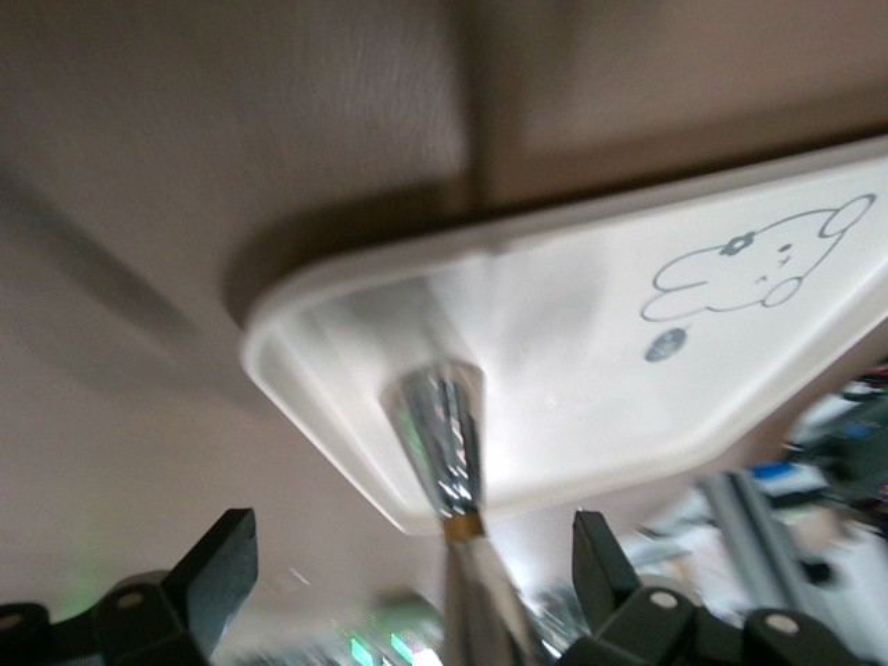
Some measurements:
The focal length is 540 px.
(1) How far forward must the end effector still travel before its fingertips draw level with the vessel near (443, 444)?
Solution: About 0.7 inches, forward only.
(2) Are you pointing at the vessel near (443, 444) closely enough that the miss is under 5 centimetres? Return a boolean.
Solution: true
